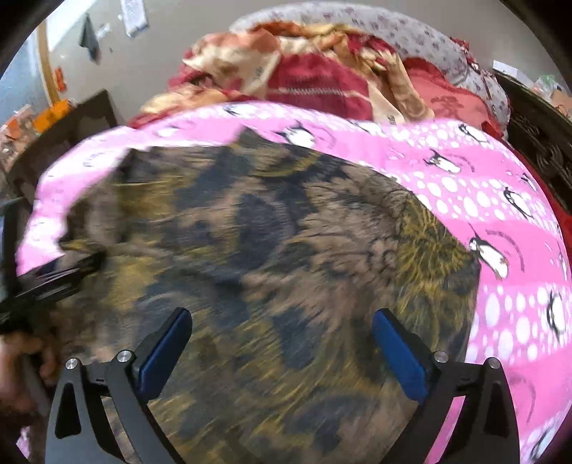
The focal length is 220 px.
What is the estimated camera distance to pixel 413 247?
0.403 feet

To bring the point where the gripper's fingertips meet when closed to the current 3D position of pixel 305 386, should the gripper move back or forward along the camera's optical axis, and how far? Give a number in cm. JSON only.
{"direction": "back", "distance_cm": 2.8}

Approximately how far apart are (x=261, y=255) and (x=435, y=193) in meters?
0.18

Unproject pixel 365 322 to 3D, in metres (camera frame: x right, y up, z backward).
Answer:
(0.047, -0.044, -0.113)

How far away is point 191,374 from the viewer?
0.350ft

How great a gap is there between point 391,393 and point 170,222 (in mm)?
188

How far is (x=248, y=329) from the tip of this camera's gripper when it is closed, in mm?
26

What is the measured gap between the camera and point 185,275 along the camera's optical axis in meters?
0.13

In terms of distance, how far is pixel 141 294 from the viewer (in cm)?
13.7

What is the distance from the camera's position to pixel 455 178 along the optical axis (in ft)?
0.59

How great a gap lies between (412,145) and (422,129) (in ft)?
0.20

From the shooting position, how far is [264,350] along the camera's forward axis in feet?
0.37

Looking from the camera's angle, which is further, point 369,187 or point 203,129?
point 203,129

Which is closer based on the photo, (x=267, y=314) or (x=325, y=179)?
(x=267, y=314)

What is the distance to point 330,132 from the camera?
247 mm

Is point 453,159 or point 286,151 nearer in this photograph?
point 286,151

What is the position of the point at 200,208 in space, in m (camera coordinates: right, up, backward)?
(-0.059, 0.026, -0.148)

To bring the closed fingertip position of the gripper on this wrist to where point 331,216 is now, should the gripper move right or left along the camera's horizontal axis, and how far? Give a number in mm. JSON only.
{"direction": "right", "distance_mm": 30}

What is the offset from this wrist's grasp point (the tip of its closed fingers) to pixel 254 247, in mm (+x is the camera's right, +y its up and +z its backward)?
(-19, 35, -6)

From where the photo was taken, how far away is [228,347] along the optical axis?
114 millimetres

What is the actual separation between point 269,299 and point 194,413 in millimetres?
89

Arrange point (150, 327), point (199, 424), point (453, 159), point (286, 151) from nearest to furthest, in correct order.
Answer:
point (199, 424), point (150, 327), point (286, 151), point (453, 159)

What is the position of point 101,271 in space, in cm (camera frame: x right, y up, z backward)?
(-17.3, -2.5, -15.6)

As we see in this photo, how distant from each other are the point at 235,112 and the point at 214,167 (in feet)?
0.61

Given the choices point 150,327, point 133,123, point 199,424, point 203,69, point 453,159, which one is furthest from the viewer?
point 203,69

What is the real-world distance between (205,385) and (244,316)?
0.05 metres

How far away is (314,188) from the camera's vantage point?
0.483 ft
